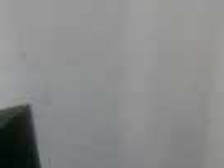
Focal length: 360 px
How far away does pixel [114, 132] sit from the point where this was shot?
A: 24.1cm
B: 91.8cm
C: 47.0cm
A
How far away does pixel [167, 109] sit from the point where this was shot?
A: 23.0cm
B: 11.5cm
A
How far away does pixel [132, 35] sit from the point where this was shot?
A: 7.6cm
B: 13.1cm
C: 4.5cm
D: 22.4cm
D
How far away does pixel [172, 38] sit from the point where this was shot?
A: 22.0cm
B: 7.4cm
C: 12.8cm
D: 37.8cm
A
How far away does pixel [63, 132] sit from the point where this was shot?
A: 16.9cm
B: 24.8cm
B
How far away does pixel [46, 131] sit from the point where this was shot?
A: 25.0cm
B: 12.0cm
A
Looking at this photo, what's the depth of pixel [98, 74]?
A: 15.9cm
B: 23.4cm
B
